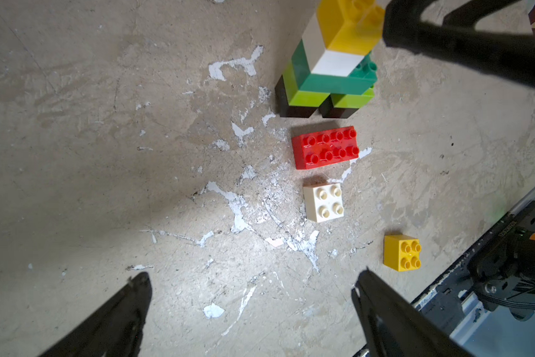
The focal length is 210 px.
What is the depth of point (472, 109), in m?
0.32
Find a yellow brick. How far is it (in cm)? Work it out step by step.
Location: (402, 247)
Edge pixels: (384, 252), (419, 253)
Span in pixels = sqrt((419 - 384)**2 + (253 - 252)**2) = 35 px
Physical span ~ 3.8 cm
Depth = focal length * physical span / span in pixels = 210 * 3.8 / 35 = 22.8 cm
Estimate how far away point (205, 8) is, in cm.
19.4
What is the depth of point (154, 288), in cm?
17.2
